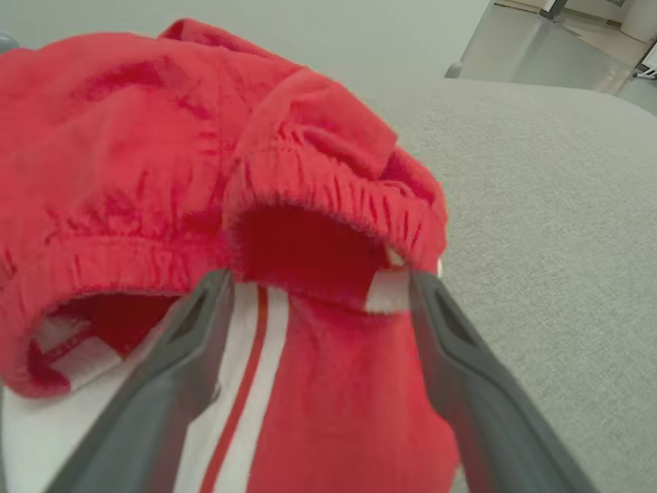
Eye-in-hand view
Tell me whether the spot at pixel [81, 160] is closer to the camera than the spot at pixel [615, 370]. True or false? True.
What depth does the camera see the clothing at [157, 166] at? That's 13.0 cm.
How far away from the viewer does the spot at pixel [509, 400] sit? Roughly 7.4 cm from the viewpoint.
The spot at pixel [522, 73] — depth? I'd say 214.7 cm.
